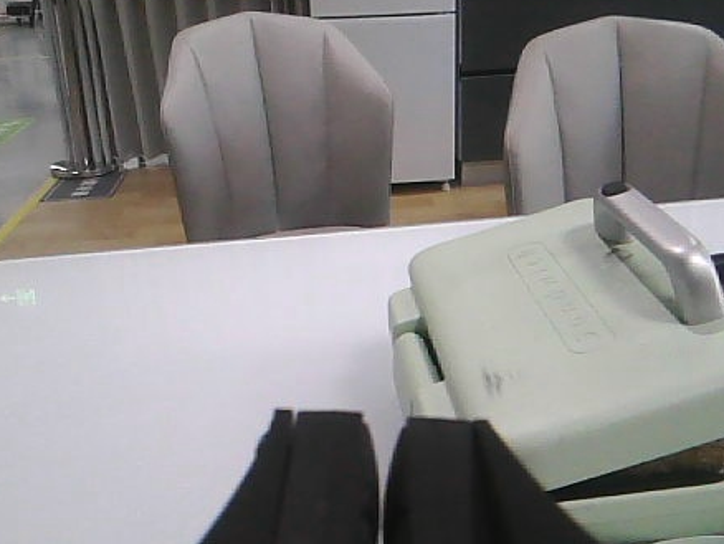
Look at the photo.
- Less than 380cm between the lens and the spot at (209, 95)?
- yes
